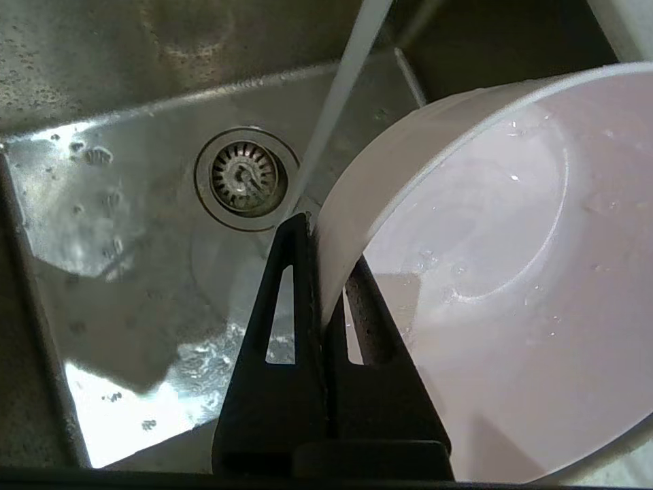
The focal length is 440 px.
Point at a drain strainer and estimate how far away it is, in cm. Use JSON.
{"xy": [245, 164], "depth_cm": 49.1}
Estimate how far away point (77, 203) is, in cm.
45.4
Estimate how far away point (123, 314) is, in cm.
43.7
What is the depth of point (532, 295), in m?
0.159
